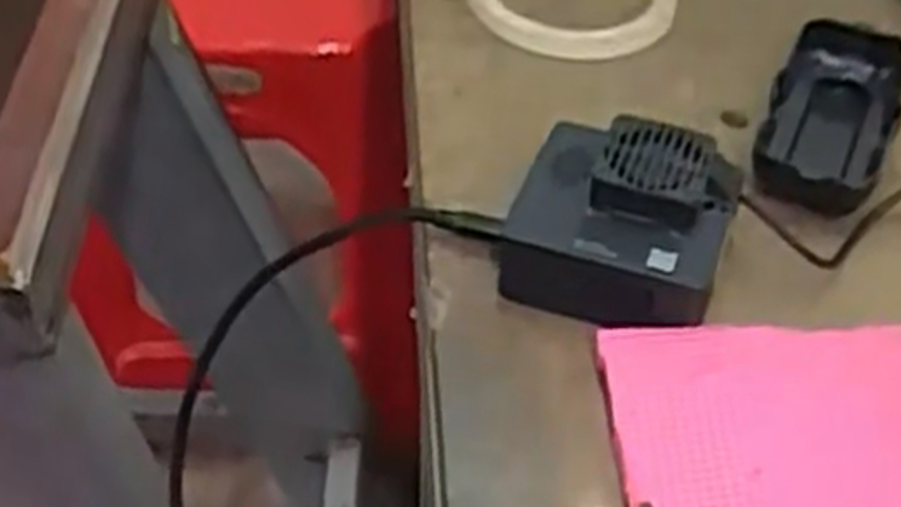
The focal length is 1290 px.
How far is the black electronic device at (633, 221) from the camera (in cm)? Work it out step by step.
Edge pixels: (503, 219), (732, 219)
Physical span ≈ 8.6 cm
Apparent span = 732 - 503 = 229 px
Distance = focal length × physical span / apparent span = 1290 × 8.6 / 229 = 48.4 cm
